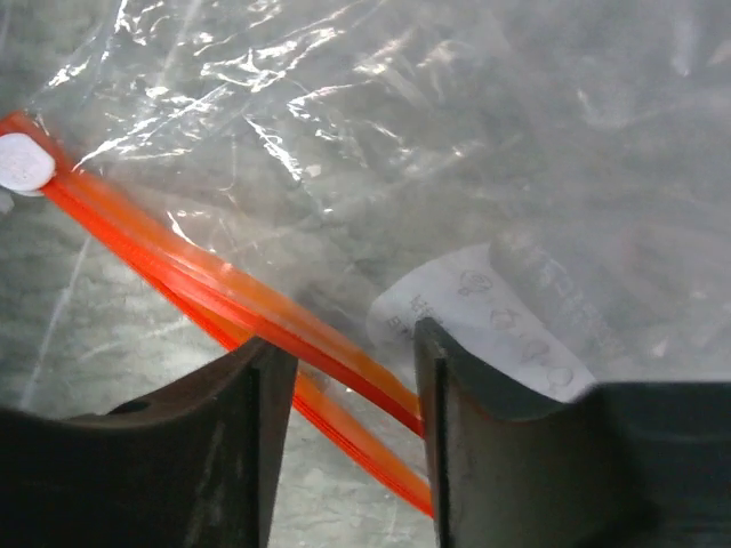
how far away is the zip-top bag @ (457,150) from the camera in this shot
About 13.2cm from the camera.
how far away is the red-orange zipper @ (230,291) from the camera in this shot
About 13.6cm from the camera.
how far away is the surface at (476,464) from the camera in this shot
About 6.7cm from the camera.
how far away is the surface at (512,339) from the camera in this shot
About 15.5cm from the camera.
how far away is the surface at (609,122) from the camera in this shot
About 12.9cm from the camera.
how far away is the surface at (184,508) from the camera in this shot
About 6.5cm from the camera.
